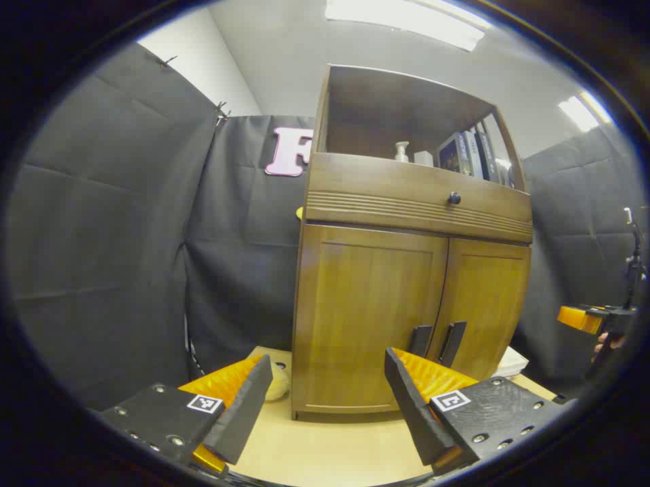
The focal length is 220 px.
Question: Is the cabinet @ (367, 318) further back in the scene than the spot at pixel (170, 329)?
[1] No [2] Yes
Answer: 1

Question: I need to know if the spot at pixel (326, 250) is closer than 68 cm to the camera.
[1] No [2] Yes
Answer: 2

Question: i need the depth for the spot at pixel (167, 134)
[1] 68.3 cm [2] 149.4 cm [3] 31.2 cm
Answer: 1

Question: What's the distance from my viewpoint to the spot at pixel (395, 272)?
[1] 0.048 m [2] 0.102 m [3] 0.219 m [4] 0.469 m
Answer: 4

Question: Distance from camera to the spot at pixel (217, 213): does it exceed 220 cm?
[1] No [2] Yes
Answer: 1

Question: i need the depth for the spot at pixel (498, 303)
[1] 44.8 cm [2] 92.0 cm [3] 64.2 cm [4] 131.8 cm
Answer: 1

